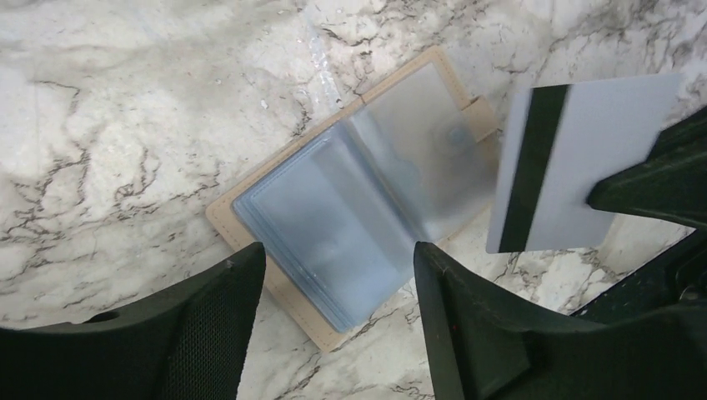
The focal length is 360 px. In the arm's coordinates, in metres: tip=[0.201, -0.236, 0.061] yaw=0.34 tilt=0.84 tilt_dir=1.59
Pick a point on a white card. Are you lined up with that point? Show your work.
White card: at (584, 157)
Spot straight below the gripper: (310, 230)
Gap right in the picture ≈ 0.085 m
Gap up in the picture ≈ 0.038 m
Picture right, in the arm's axes = (cos(yaw), sin(yaw)) = (cos(0.34), sin(0.34)) = (0.943, 0.333)
Picture up, in the arm's axes = (-sin(yaw), cos(yaw)) = (-0.333, 0.943)
Move = gap right · picture right + gap up · picture up = 0.085 · (0.943, 0.333) + 0.038 · (-0.333, 0.943) = (0.068, 0.064) m
Goal = tip + move = (0.201, -0.236) + (0.068, 0.064) = (0.269, -0.172) m
Distance to move = √(0.068² + 0.064²) = 0.093 m
Lined up (within 0.02 m)? 0.093 ≥ 0.02, so no
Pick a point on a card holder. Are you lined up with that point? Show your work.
Card holder: at (367, 208)
Spot straight below the gripper: (310, 230)
Gap right in the picture ≈ 0.033 m
Gap up in the picture ≈ 0.010 m
Picture right, in the arm's axes = (cos(yaw), sin(yaw)) = (cos(0.34), sin(0.34)) = (0.943, 0.333)
Picture up, in the arm's axes = (-sin(yaw), cos(yaw)) = (-0.333, 0.943)
Move = gap right · picture right + gap up · picture up = 0.033 · (0.943, 0.333) + 0.010 · (-0.333, 0.943) = (0.028, 0.020) m
Goal = tip + move = (0.201, -0.236) + (0.028, 0.020) = (0.229, -0.216) m
Distance to move = √(0.028² + 0.020²) = 0.034 m
Lined up (within 0.02 m)? 0.034 ≥ 0.02, so no
